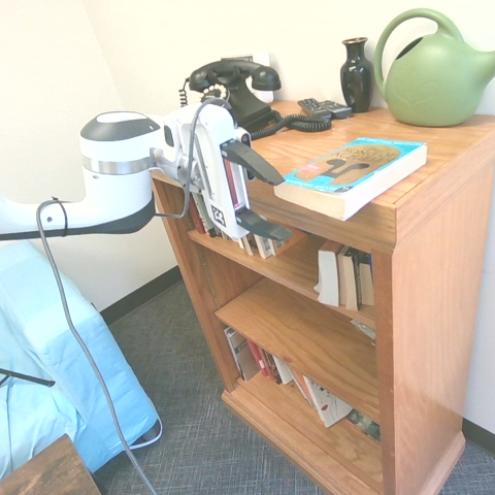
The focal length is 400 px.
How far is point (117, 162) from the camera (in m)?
0.559
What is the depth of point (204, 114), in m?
0.495
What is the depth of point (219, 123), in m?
0.495
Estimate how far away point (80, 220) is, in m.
0.577
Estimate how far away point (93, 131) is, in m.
0.546
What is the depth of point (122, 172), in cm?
56.9
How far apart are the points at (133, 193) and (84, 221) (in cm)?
8.0
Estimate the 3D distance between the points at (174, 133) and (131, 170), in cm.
9.0
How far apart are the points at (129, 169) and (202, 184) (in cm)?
10.4
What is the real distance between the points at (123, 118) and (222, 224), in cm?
20.5
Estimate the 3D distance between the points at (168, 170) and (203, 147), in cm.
9.4
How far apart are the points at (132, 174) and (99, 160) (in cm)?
4.6
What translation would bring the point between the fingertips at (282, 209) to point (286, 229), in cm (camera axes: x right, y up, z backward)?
0.5, -2.3, -3.3
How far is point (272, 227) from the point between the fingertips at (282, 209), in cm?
4.6
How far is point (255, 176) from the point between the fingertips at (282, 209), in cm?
5.3
